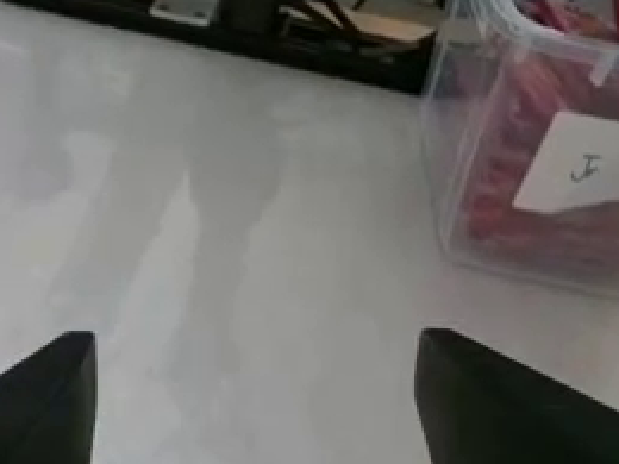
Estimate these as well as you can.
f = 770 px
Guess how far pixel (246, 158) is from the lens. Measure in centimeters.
51.4 centimeters
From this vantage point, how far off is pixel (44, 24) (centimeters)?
60.9 centimeters
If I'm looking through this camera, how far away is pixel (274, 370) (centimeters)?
36.6 centimeters
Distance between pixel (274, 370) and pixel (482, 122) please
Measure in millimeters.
175 millimeters
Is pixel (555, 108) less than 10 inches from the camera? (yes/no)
no
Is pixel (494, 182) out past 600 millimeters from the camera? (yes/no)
no
